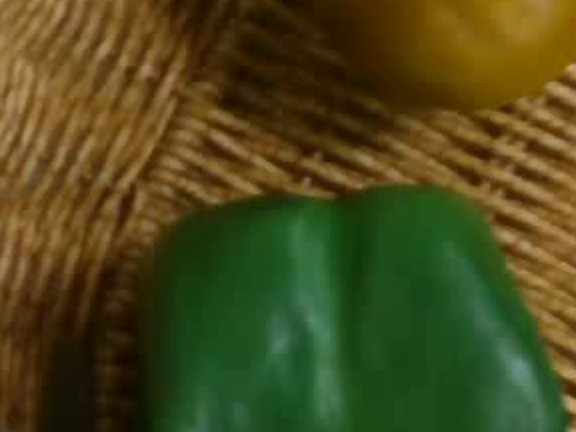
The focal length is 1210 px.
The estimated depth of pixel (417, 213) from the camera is 18.4 centimetres.
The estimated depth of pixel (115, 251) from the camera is 22.1 centimetres.
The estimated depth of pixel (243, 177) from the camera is 23.0 centimetres.
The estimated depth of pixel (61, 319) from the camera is 21.5 centimetres.
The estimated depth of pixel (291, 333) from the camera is 17.7 centimetres.
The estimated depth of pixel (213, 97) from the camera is 23.1 centimetres.
